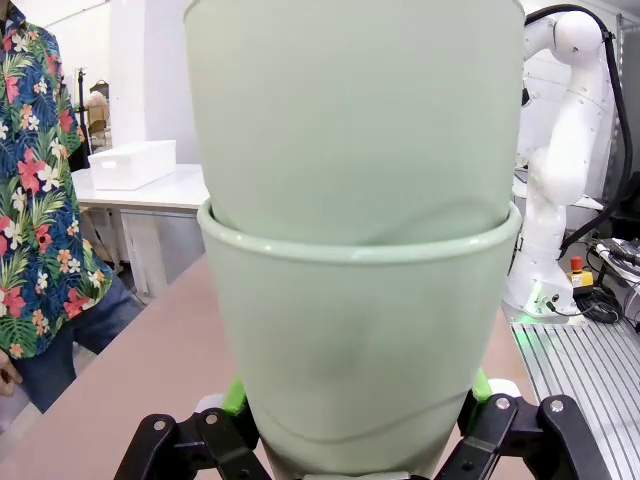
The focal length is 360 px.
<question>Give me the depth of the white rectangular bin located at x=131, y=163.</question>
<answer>Looks like 125.2 centimetres.</answer>
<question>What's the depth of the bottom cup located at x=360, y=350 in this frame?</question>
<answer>7.2 centimetres or so.</answer>
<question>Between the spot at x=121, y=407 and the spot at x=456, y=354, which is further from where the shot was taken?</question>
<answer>The spot at x=121, y=407 sits farther back.</answer>
